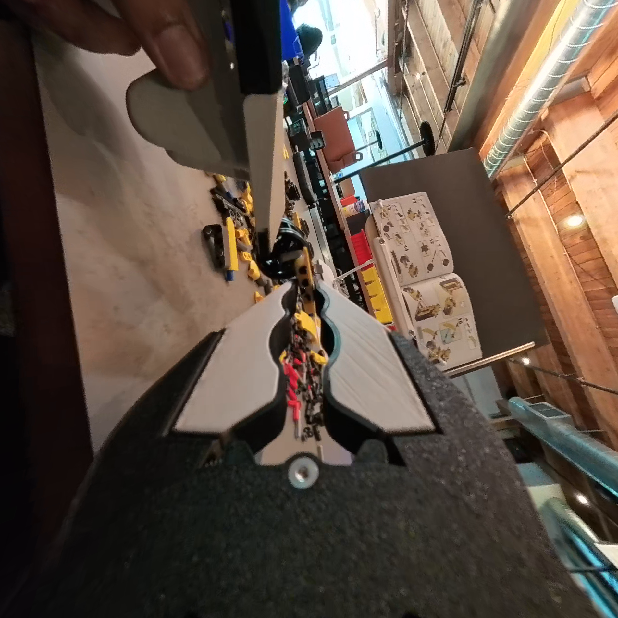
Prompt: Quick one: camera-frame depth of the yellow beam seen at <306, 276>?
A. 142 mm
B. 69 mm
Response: A

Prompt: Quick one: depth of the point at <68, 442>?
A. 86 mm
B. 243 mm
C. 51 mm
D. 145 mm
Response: A

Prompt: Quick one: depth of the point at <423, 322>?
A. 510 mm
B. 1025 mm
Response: A

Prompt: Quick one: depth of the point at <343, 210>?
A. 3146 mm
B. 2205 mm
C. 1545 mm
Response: B

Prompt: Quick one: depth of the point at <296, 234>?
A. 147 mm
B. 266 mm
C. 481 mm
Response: A

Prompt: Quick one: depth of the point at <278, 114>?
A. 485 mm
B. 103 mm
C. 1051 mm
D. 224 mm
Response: B

